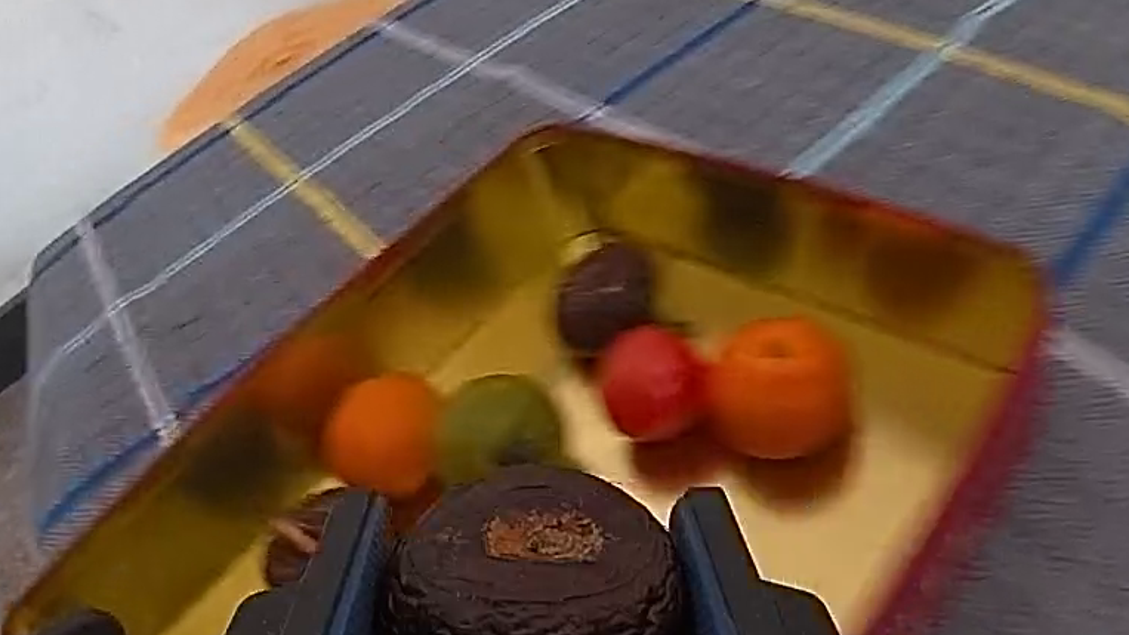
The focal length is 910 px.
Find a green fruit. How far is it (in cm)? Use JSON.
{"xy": [497, 421], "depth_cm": 23.3}
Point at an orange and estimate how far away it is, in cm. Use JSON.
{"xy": [776, 381], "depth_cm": 21.6}
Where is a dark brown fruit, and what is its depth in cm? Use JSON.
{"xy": [530, 607], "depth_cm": 10.0}
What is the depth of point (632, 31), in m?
0.432
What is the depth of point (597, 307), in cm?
26.4
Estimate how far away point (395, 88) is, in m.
0.476
